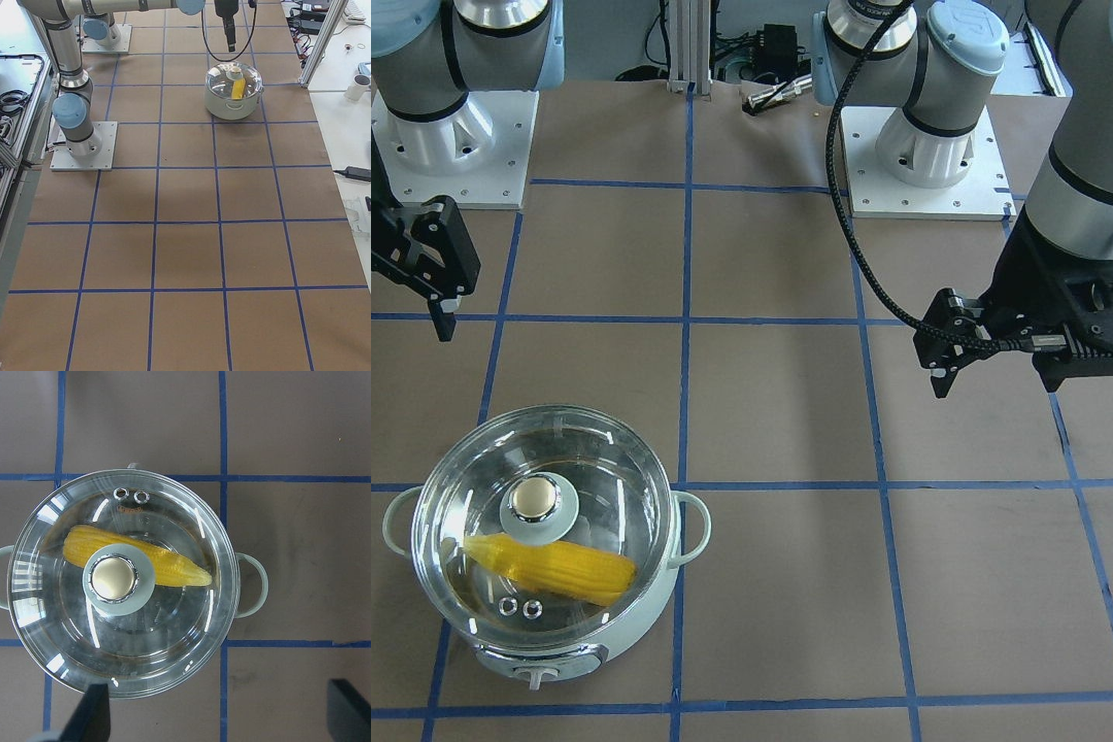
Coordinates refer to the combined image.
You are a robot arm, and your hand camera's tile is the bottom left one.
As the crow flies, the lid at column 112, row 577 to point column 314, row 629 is 12.6 in.
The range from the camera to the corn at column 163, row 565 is 16.7 in.
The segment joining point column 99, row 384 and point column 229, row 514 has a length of 10.8 in.
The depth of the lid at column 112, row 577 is 12.5 in.
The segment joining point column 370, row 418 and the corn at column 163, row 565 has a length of 15.2 in.
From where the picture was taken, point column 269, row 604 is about 19.9 in away.
